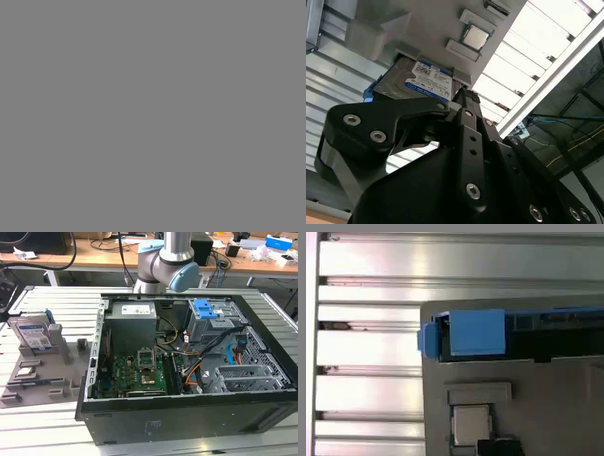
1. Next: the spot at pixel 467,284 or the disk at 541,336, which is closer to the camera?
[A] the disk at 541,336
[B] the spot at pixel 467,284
[A] the disk at 541,336
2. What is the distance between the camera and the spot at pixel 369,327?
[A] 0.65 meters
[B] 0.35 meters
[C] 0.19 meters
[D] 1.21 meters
[B] 0.35 meters
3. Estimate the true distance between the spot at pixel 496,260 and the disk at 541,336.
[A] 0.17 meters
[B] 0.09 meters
[A] 0.17 meters
